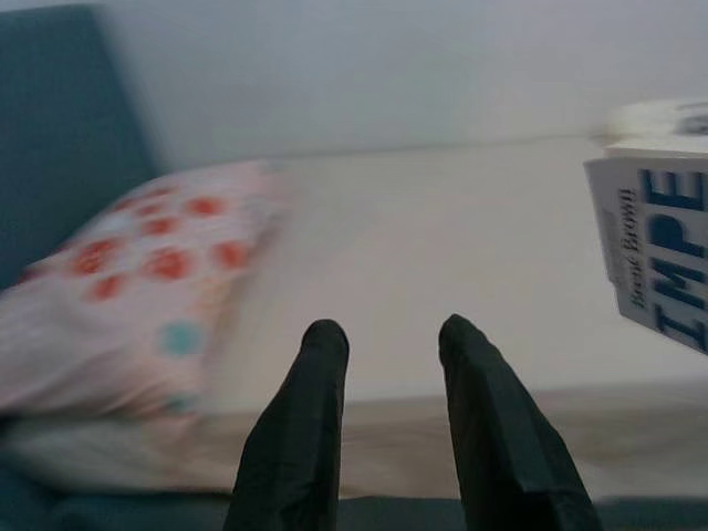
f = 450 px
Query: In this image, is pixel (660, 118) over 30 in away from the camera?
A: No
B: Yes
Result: B
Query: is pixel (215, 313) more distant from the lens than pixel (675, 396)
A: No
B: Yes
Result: B
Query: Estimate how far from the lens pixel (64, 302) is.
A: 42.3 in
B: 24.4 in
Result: B
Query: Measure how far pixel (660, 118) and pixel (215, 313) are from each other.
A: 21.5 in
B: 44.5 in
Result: B
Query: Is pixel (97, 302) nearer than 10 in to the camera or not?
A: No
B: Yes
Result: A
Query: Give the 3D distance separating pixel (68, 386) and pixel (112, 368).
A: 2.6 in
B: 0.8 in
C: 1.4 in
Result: A
